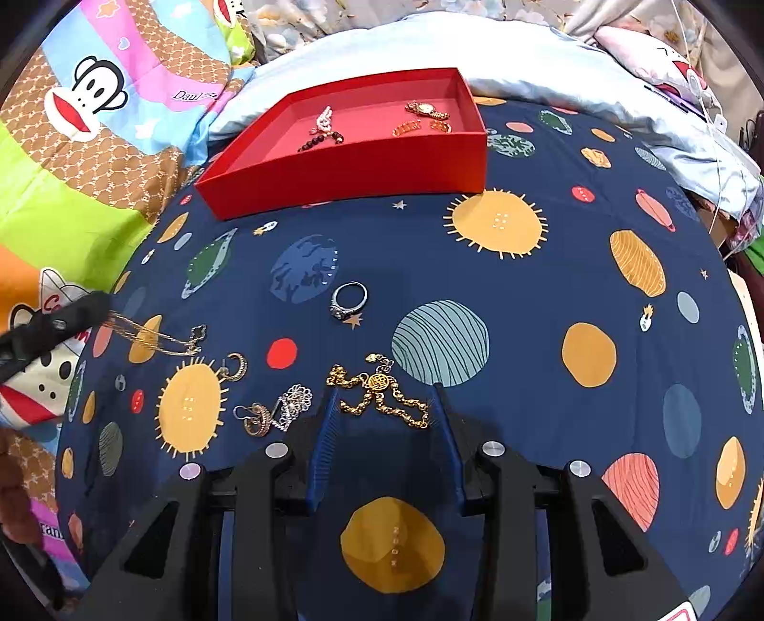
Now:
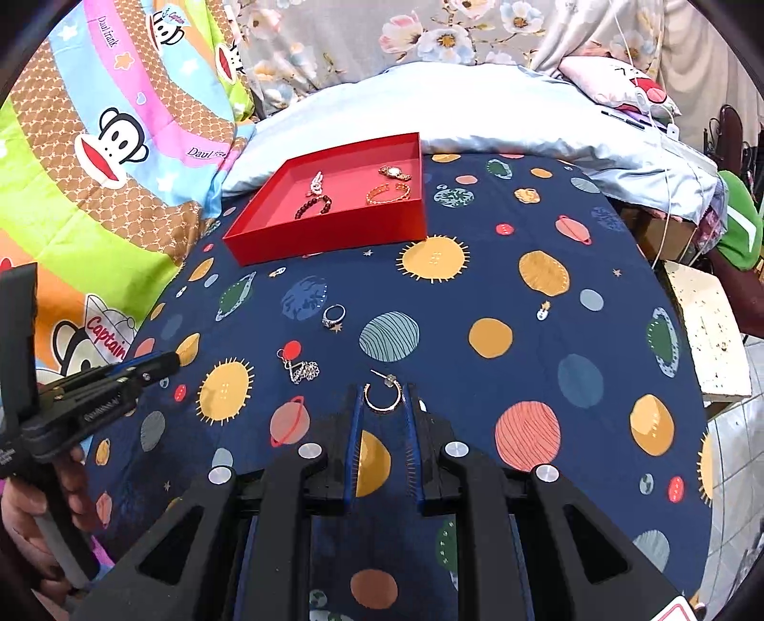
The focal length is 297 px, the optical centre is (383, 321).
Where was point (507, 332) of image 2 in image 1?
[610, 348]
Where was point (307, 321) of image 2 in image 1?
[307, 306]
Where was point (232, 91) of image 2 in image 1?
[230, 35]
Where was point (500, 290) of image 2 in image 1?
[594, 281]
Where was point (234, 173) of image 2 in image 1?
[225, 113]
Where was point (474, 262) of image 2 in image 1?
[553, 235]
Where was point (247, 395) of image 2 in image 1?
[218, 421]
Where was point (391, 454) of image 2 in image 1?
[446, 538]
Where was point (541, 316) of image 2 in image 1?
[644, 326]
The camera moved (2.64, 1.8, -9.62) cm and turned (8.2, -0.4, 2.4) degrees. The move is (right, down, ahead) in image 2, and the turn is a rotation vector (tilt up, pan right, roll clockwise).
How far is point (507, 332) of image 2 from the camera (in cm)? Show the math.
Same point in image 1: (610, 348)
Lens distortion: too large to triangulate
Depth by eye ~ 21.7 cm
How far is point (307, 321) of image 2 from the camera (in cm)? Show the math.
Same point in image 1: (307, 306)
Lens distortion: small
Without the rotation = (307, 306) rotated by (-8.2, 0.4, -2.4) degrees = (309, 352)
Disparity in y = 352 - 321 = 31 px
Pixels from centre = 352 - 321 = 31 px
Depth = (focal length * move down - pixels from centre * move ahead) / disparity = (297 * 1.8 - 31 * (-9.62)) / 31 = (534.6 - (-298.22)) / 31 = 832.82 / 31 = 26.9 cm
